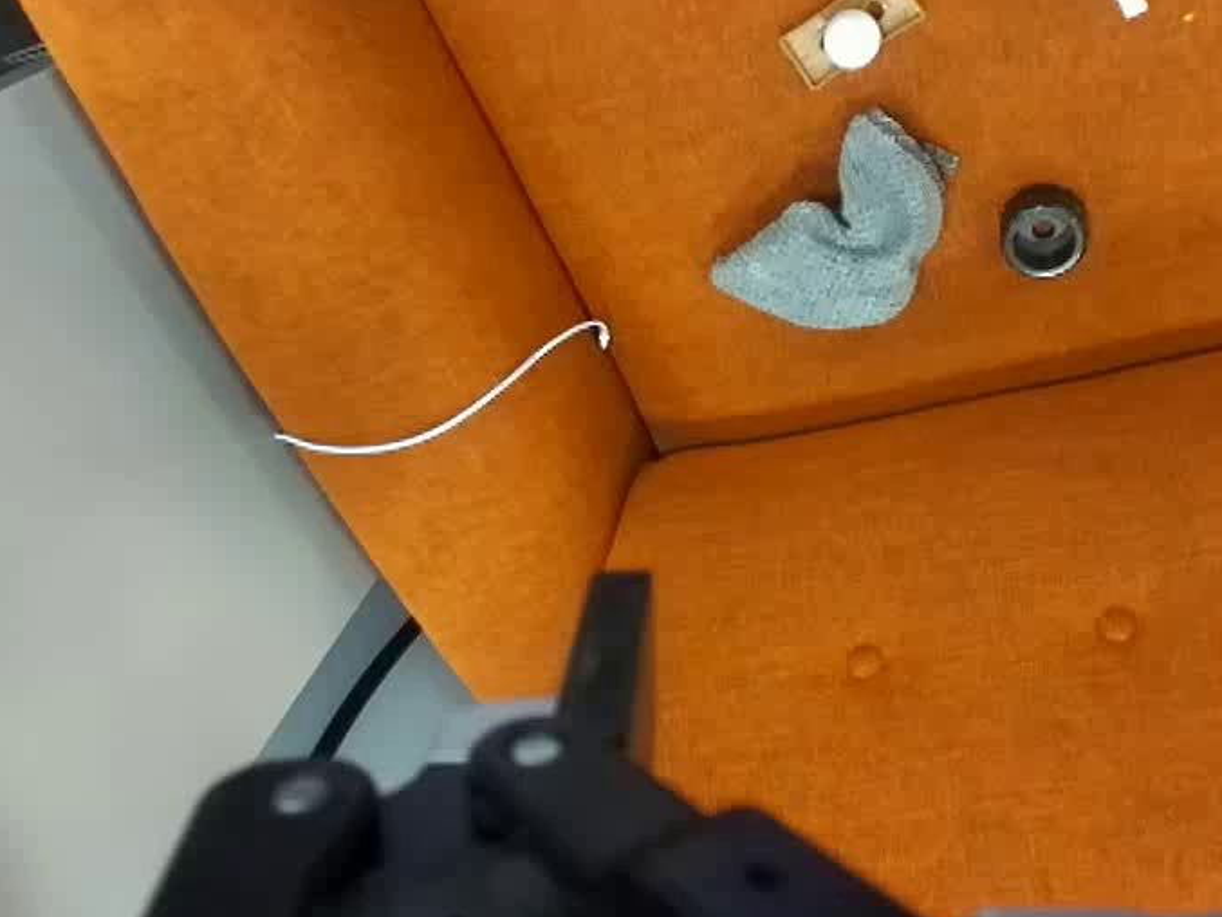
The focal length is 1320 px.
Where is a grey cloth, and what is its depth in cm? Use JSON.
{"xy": [825, 266], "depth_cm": 92.8}
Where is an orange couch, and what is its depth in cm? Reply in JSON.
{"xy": [1018, 524], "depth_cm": 92.8}
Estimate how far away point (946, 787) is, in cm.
85.3
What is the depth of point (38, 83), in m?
0.94
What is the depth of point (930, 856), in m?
0.84
